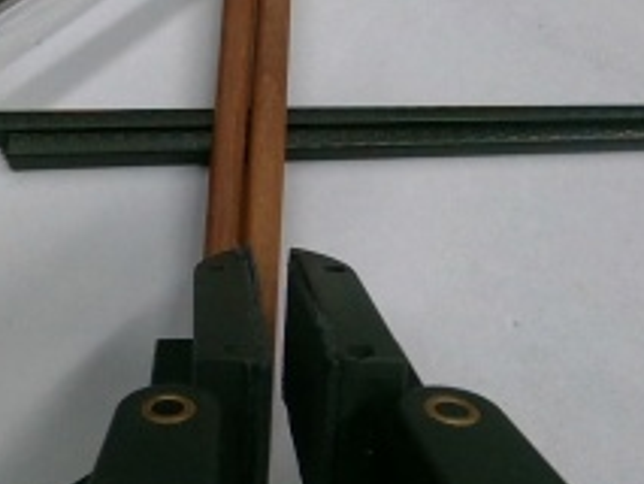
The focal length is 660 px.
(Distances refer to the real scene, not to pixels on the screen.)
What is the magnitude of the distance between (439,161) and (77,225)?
0.269ft

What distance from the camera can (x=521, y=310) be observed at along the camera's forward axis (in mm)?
141

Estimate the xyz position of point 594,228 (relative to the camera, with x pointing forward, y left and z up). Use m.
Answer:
(0.154, -0.058, 0.003)

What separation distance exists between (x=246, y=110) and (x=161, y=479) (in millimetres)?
96

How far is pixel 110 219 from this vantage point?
13.5cm

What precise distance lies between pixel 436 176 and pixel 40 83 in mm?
94

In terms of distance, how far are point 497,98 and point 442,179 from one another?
0.095 ft

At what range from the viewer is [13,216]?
131 millimetres

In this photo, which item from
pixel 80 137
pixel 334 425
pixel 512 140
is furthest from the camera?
pixel 512 140

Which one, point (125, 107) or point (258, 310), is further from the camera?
point (125, 107)

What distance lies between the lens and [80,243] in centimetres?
13.1

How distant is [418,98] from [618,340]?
0.225ft

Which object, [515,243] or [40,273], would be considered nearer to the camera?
[40,273]

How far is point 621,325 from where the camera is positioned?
0.143 metres

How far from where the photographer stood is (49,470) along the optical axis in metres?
0.109

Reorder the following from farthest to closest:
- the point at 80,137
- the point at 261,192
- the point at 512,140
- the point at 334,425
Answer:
the point at 512,140 → the point at 80,137 → the point at 261,192 → the point at 334,425

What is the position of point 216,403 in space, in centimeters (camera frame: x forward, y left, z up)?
(6.8, 1.1, -1.7)

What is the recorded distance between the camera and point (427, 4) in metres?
0.179

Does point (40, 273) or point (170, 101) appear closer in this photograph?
point (40, 273)

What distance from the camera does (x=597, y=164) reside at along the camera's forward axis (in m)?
0.162

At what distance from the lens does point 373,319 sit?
8.4cm

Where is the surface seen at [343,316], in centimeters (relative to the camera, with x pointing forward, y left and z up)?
(8.4, -0.2, -0.9)

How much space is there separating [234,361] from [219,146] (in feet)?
0.226
